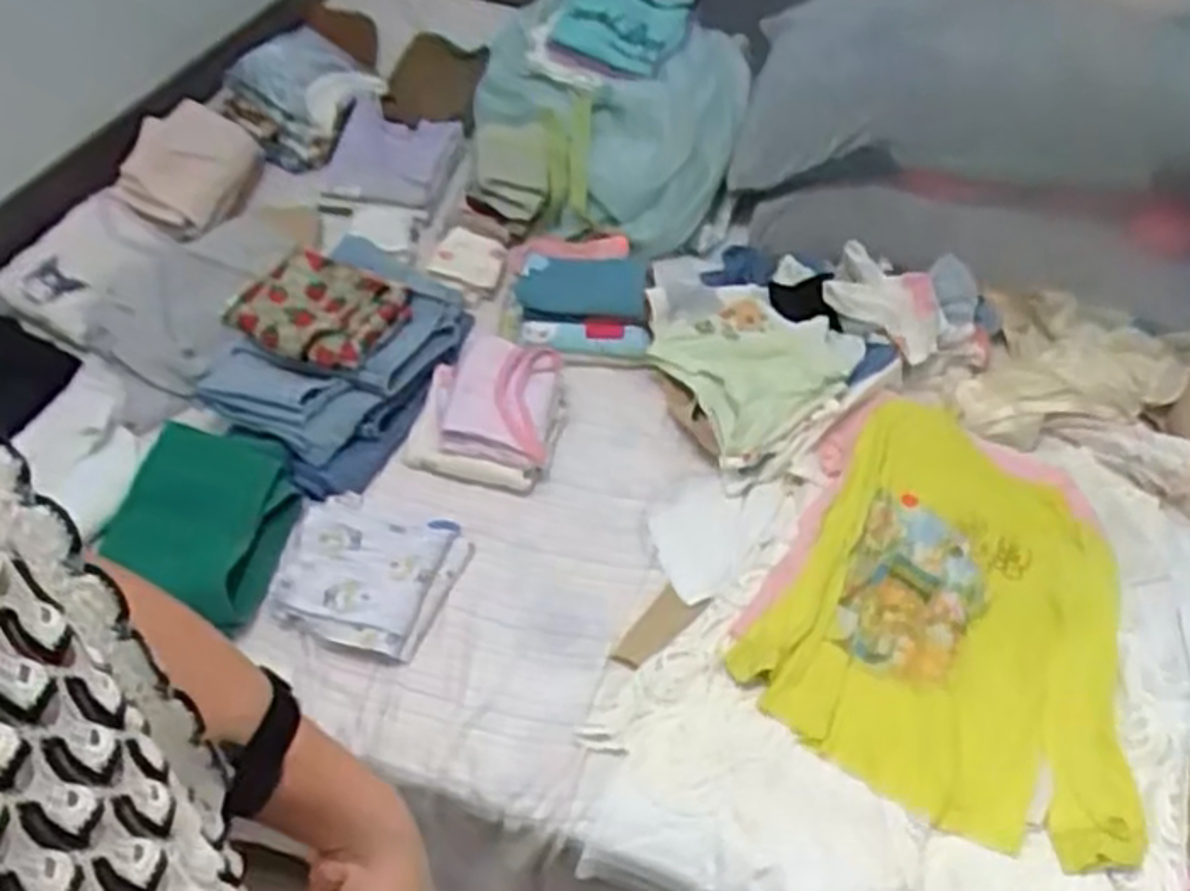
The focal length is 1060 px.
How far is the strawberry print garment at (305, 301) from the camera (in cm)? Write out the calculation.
Edge pixels: (225, 320), (410, 293)
Real span ≈ 22.2 cm
Span in pixels = √((410 − 225)² + (320 − 293)²) = 187 px
Distance from the camera = focal length × real span ÷ span in pixels = 1060 × 22.2 ÷ 187 = 125.8 cm
